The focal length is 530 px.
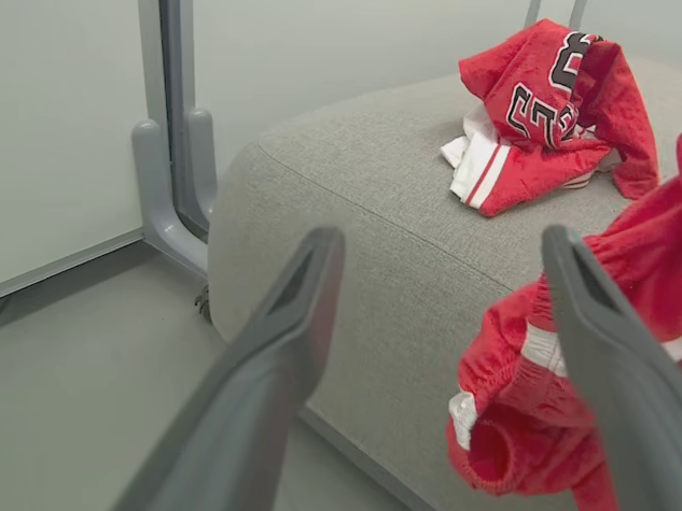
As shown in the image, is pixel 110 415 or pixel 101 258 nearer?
pixel 110 415

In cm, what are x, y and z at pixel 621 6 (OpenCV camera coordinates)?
(71.2, -64.3, 119.4)

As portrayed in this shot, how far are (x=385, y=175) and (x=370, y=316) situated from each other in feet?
0.395

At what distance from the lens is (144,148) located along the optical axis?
30.85 inches

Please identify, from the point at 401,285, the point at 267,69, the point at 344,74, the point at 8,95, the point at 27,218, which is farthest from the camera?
the point at 344,74

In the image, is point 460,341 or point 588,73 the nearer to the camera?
point 460,341

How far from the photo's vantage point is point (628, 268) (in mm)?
185

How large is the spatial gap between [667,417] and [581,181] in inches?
16.16

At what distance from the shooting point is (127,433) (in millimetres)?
665

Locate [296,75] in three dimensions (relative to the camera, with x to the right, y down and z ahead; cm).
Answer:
(-7.4, -30.9, 91.8)

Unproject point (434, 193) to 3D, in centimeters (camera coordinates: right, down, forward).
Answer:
(7.7, -5.1, 42.9)

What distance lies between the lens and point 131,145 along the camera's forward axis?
30.46 inches

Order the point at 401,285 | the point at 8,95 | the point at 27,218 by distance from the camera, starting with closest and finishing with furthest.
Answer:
the point at 401,285
the point at 8,95
the point at 27,218

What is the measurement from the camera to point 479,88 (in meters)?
0.457

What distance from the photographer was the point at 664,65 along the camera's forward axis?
34.70 inches

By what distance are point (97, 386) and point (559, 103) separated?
62.8 centimetres

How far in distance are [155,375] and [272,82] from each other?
47.4cm

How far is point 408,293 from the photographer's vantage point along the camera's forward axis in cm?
40.4

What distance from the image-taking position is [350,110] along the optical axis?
0.569 m

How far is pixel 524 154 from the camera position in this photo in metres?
0.417

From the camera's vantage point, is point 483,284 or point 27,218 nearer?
point 483,284

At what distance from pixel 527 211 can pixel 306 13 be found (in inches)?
24.45

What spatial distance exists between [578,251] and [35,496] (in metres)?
0.661
